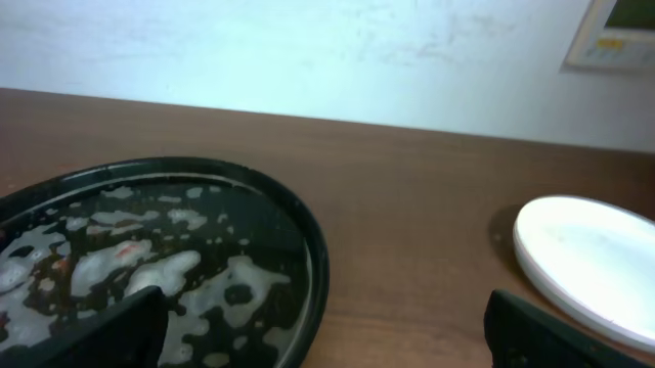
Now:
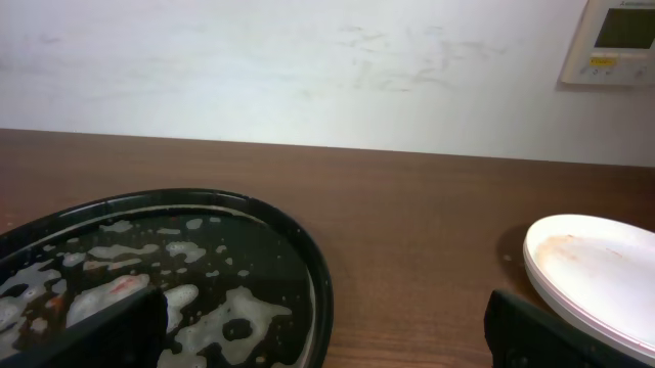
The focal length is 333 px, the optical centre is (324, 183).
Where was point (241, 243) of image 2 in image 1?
[240, 213]
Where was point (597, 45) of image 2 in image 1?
[607, 25]
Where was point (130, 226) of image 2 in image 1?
[131, 192]
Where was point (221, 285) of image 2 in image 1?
[223, 252]
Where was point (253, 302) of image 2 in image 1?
[253, 269]
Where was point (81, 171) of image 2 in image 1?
[79, 134]
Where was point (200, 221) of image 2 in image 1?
[200, 190]
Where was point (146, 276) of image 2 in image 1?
[149, 242]
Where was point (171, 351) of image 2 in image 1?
[176, 313]
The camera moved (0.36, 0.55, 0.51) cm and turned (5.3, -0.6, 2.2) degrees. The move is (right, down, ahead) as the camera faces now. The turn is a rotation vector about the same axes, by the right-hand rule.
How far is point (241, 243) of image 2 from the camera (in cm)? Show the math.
In image 1: (240, 213)
Lens distortion: small
With the camera's turn undone = (240, 213) rotated by (-5.3, 0.6, -2.2) degrees = (244, 247)
Shift in y = 247 - 243 = 4 px, too small to triangulate
Depth by eye ≈ 36.9 cm
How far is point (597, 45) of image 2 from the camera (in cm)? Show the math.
In image 1: (607, 25)
Lens distortion: small
With the camera's turn undone = (607, 25) rotated by (-5.3, 0.6, -2.2) degrees = (596, 50)
Shift in y = 50 - 45 = 5 px, too small to triangulate
Depth by eye ≈ 50.6 cm
